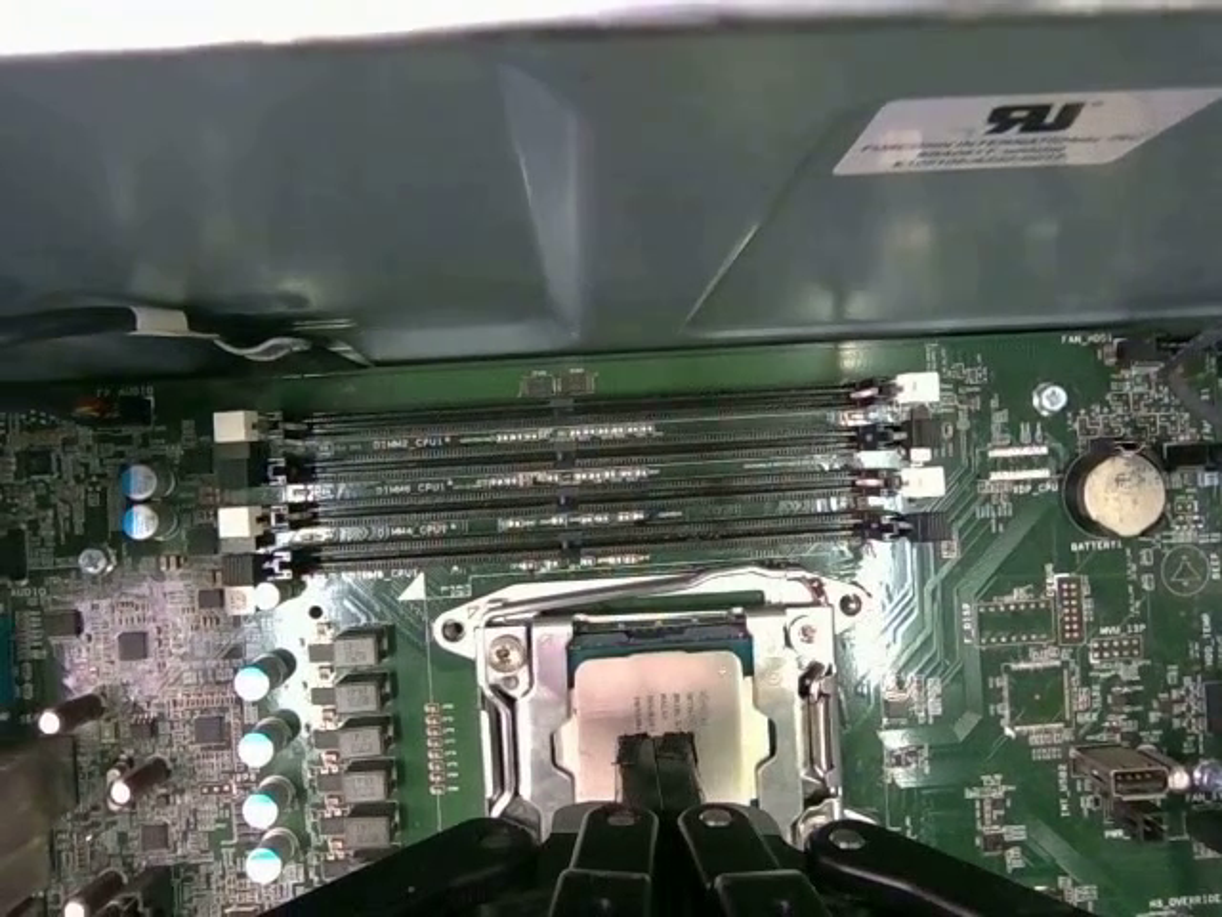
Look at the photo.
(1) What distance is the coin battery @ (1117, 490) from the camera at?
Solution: ~179 millimeters.
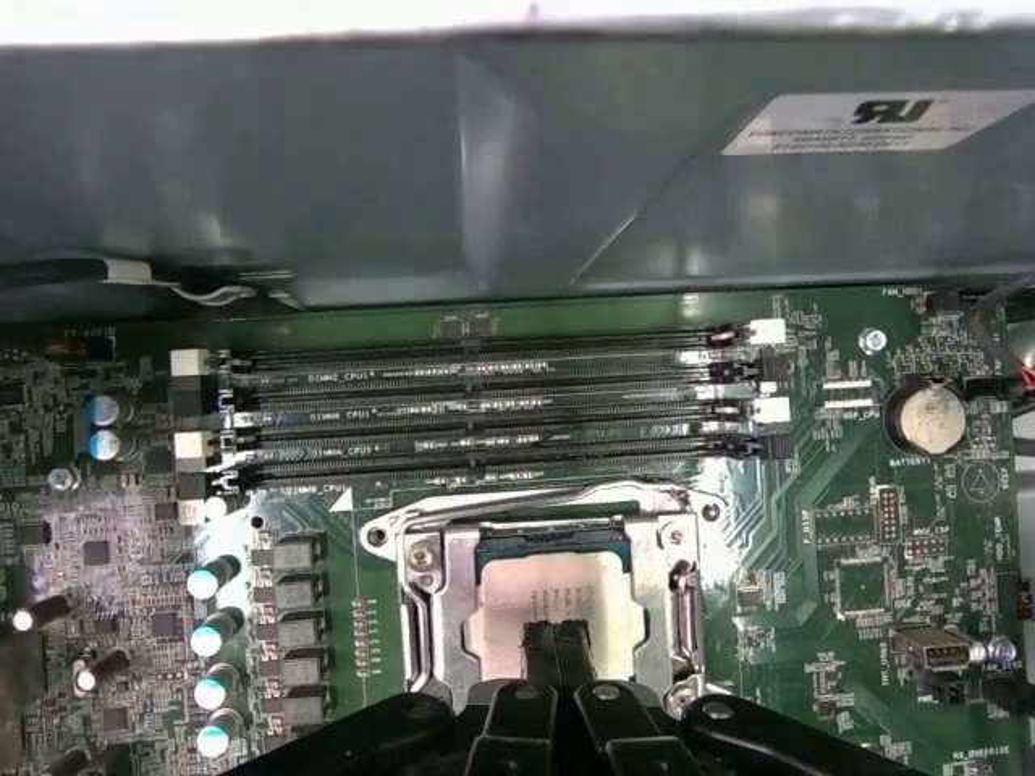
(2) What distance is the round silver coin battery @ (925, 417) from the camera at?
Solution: ~184 millimeters.
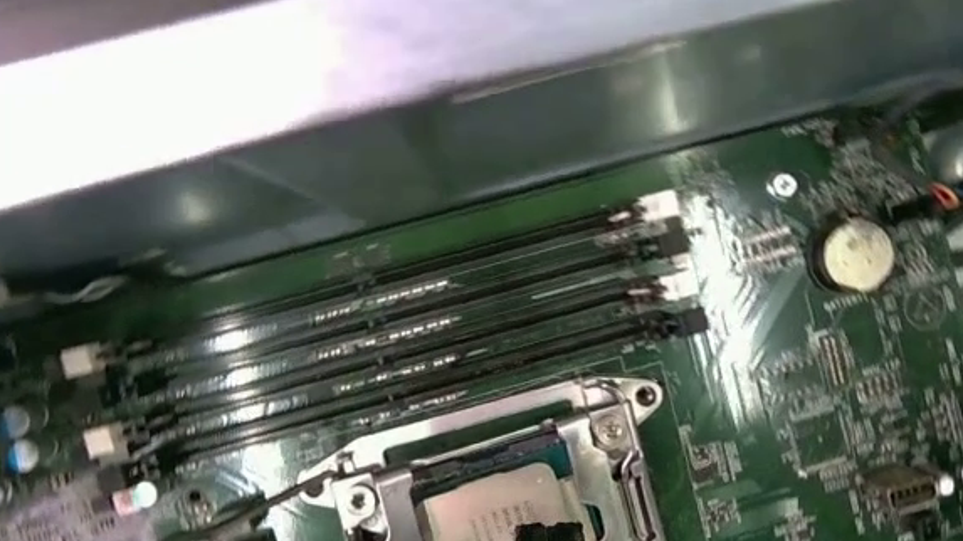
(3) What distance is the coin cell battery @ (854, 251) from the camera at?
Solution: ~182 millimeters.
